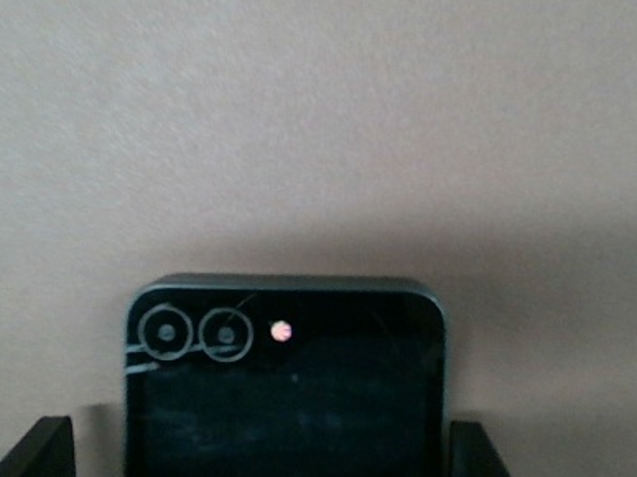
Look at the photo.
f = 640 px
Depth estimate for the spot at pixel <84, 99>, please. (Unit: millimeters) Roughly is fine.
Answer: The estimated depth of the spot at pixel <84, 99> from the camera is 150 mm.
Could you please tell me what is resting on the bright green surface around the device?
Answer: The surface around the device is actually a plain beige or greyish-brown, not bright green.
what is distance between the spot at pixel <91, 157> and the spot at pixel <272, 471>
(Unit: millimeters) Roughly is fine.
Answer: distance from the spot at pixel <91, 157> to the spot at pixel <272, 471> is roughly 85 mm
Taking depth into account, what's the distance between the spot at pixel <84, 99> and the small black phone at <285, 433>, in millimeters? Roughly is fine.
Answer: The segment joining the spot at pixel <84, 99> and the small black phone at <285, 433> has a length of 91 mm.
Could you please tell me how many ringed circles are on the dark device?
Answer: Two ringed circles.
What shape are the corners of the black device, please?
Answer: The visible corners of the black device are rounded.
